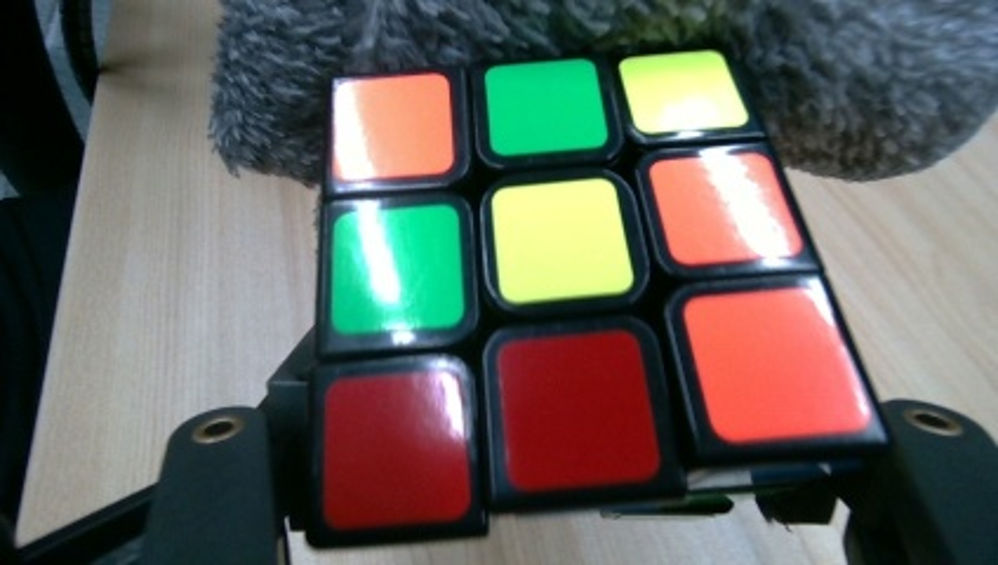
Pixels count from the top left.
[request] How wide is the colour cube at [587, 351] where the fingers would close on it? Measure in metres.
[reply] Roughly 0.067 metres.
